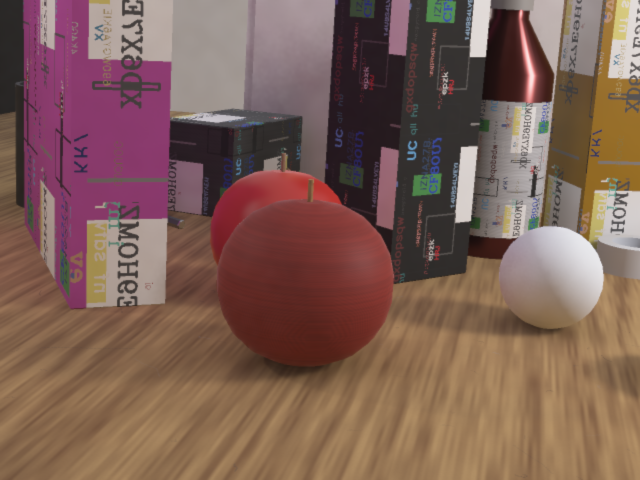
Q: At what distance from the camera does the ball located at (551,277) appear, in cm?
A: about 54.8 cm
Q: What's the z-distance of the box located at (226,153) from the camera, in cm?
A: about 79.4 cm
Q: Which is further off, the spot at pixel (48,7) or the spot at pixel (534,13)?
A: the spot at pixel (534,13)
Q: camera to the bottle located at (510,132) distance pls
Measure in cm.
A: about 70.9 cm
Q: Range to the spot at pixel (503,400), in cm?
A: about 46.8 cm
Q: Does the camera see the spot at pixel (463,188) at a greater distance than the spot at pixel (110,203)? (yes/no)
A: yes
